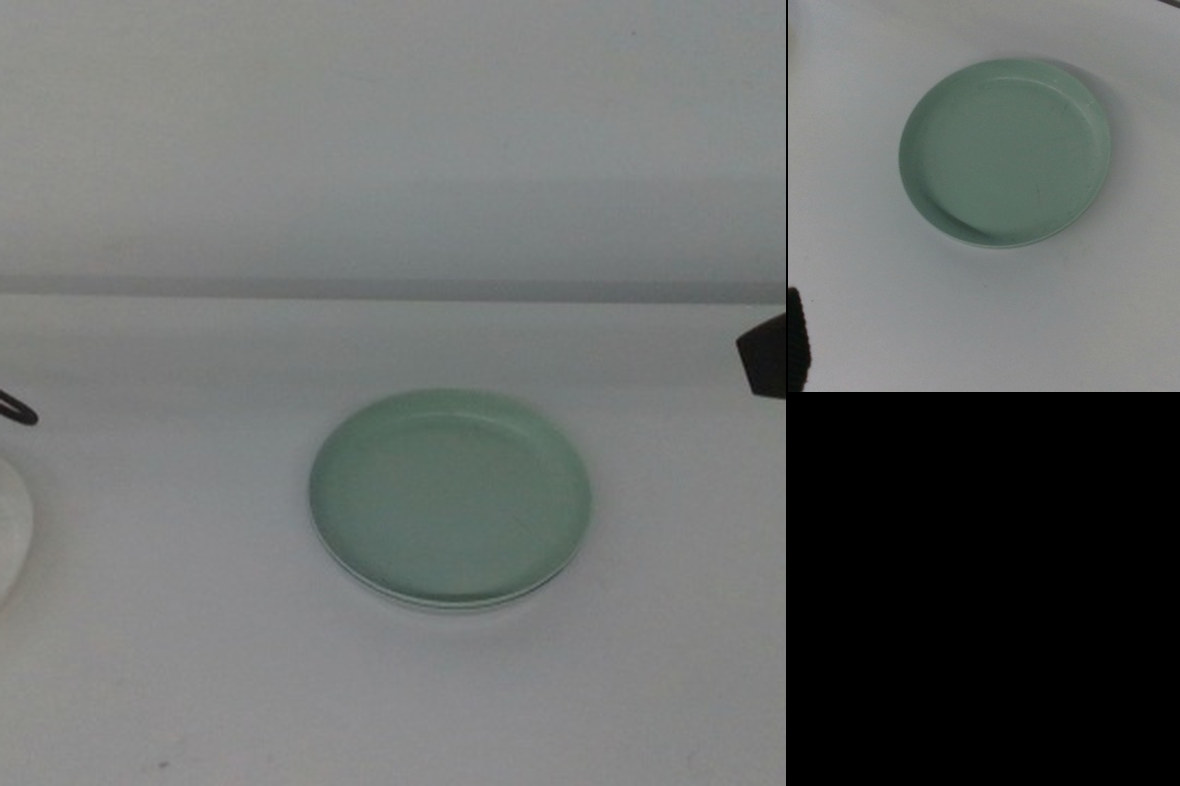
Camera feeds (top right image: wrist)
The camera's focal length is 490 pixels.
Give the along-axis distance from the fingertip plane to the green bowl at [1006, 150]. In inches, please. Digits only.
12.9
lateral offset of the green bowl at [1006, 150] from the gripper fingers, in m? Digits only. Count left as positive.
-0.016
